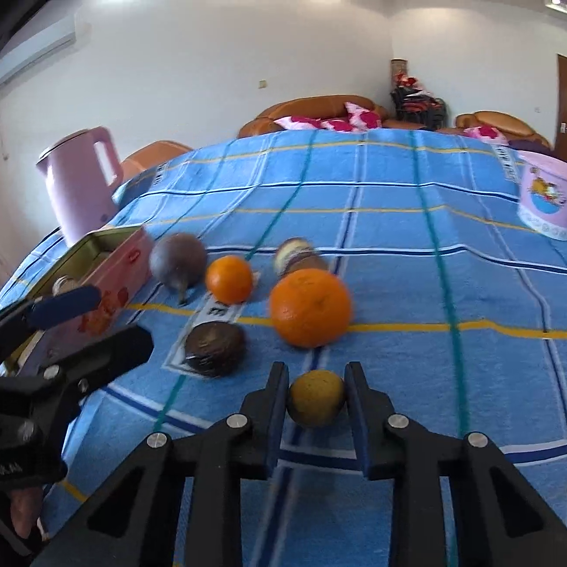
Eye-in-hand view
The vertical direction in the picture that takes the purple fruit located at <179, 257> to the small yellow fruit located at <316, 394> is down.
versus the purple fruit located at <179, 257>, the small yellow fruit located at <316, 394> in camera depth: closer
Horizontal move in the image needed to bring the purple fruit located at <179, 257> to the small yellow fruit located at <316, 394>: right.
